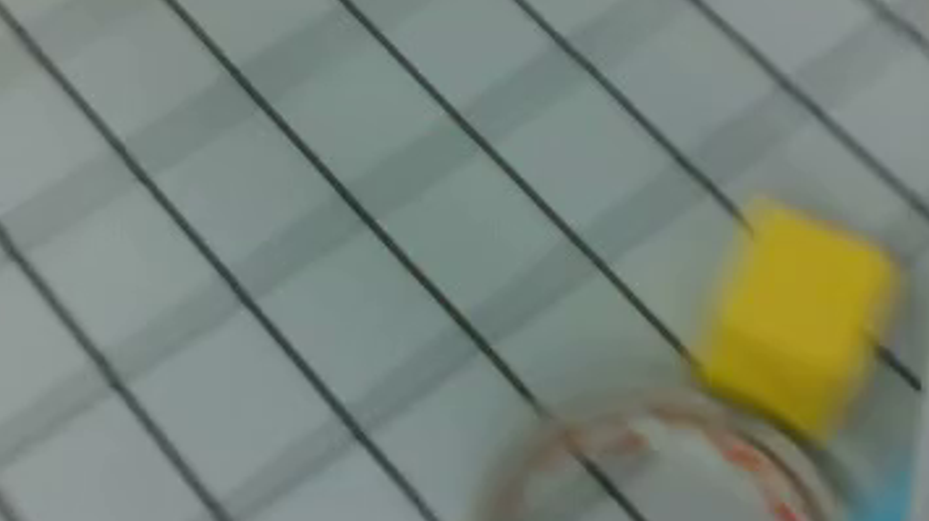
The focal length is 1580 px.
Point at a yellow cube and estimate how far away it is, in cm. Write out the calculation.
Position in the image: (802, 312)
Edge pixels: (759, 409), (831, 229)
Span in the image = sqrt((831 - 759)**2 + (409 - 229)**2) = 194 px
True span ~ 4.8 cm
Distance from the camera = focal length * true span / span in the image = 1580 * 4.8 / 194 = 39.1 cm
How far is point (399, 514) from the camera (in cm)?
38.5
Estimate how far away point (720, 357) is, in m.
0.389
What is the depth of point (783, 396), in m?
0.385
